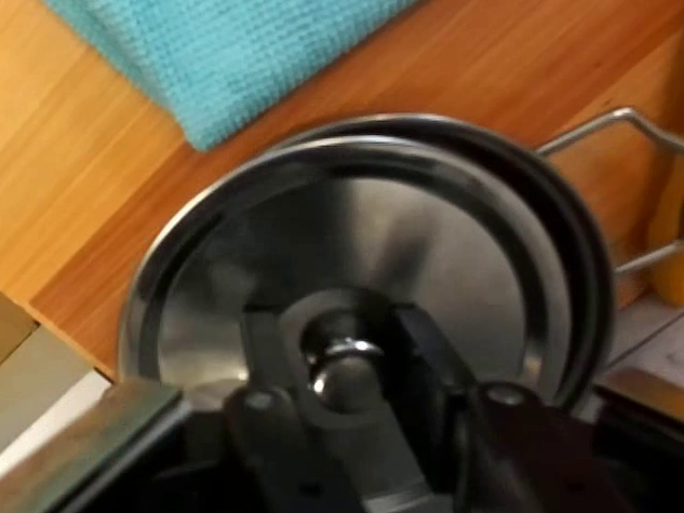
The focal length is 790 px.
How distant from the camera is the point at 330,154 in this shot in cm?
17.2

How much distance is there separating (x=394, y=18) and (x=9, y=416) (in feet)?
0.578

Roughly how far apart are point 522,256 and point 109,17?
0.104m

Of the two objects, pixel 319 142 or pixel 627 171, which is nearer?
pixel 319 142

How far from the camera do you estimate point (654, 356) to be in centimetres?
20.9

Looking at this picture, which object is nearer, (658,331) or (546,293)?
(546,293)

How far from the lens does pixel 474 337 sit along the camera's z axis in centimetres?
19.5

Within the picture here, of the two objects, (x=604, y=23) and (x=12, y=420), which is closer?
(x=604, y=23)

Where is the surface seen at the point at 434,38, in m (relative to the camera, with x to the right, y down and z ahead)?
(0.021, -0.051, 0.192)

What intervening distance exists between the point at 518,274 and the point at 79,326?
11.4 centimetres

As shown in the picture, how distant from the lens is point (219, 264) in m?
0.181

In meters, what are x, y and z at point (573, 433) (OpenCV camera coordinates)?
(0.034, 0.026, 0.124)

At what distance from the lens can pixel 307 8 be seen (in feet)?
0.548

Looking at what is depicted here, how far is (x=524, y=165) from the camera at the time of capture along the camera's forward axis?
174mm

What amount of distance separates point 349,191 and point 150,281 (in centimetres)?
4.9

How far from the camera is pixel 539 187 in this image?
0.178m

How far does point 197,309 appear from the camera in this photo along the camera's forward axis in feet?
0.607

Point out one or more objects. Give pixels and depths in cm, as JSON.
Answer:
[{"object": "silver lid", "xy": [374, 241], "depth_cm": 18.3}, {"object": "silver pot", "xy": [587, 252], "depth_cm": 18.5}]
